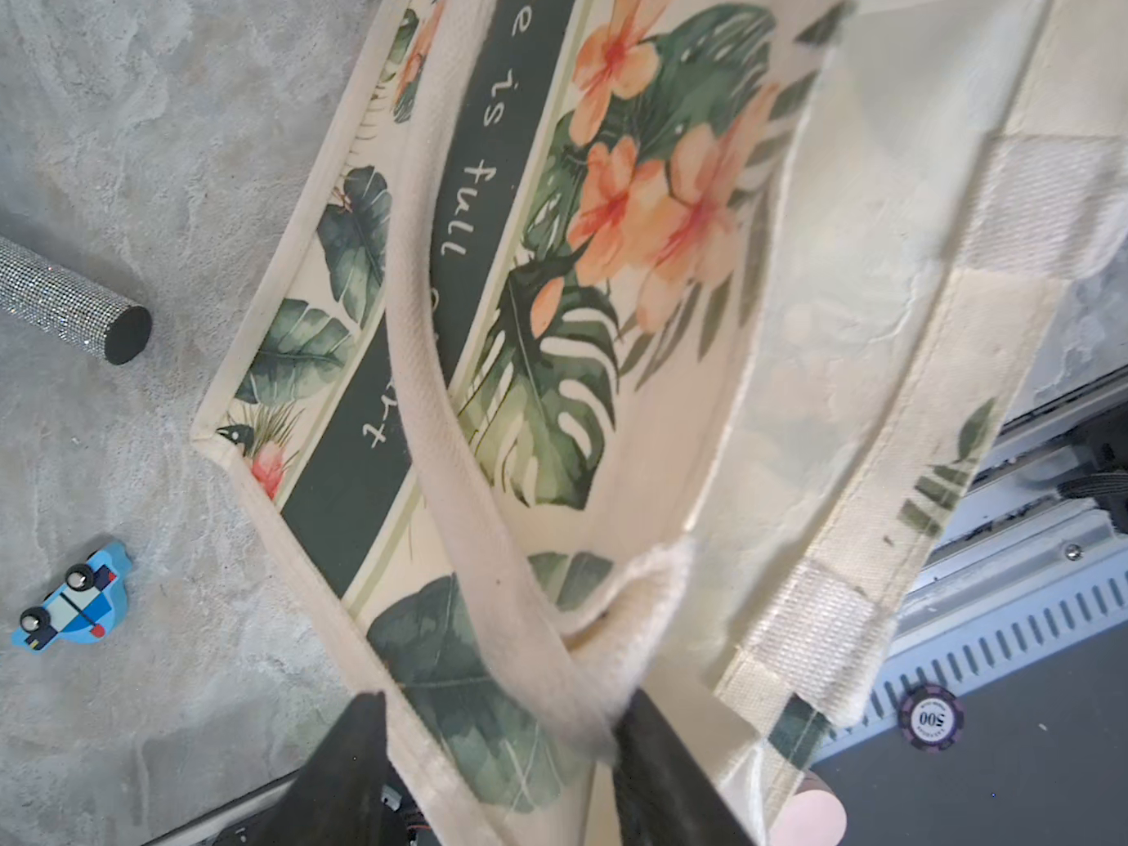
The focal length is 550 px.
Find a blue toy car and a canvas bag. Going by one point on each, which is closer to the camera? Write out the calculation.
Blue toy car: at (83, 608), depth ≈ 34.1 cm
Canvas bag: at (296, 421), depth ≈ 24.6 cm
Compare the depths: 24.6 < 34.1
Closer to the camera: canvas bag
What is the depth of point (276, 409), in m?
0.263
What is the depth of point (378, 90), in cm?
29.2
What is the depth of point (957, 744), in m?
0.354
